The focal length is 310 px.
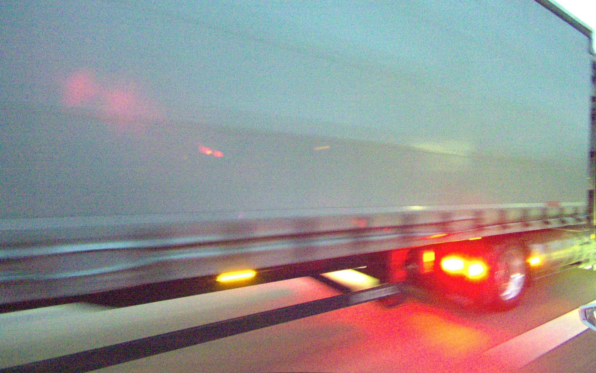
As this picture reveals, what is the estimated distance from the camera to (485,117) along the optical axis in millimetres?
3430

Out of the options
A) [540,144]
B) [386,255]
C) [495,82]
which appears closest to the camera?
[386,255]

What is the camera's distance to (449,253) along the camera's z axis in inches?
124

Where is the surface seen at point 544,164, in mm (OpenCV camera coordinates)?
(3358, -320, 4199)

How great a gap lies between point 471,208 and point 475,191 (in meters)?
0.19

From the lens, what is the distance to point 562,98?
4.61 m

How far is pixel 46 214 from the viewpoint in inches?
57.0

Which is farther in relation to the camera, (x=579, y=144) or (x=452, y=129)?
(x=579, y=144)

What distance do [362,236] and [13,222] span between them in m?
2.15

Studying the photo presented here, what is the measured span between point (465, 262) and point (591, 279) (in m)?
3.85

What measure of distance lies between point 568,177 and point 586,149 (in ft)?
2.93

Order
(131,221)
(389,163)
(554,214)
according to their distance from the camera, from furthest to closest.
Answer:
(554,214)
(389,163)
(131,221)

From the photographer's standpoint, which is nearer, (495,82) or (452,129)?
(452,129)

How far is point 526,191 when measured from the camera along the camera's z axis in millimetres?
3977

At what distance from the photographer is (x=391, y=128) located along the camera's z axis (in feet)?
8.87

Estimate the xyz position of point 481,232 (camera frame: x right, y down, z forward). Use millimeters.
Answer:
(2019, 461, 3397)

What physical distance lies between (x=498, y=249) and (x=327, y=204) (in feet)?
9.87

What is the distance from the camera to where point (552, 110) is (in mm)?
4860

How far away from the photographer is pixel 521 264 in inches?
165

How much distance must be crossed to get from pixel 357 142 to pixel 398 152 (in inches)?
19.3

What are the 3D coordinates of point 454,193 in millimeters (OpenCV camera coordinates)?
(1591, 44, 3156)

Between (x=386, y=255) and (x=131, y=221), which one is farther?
(x=386, y=255)

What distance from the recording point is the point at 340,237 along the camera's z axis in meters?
2.38
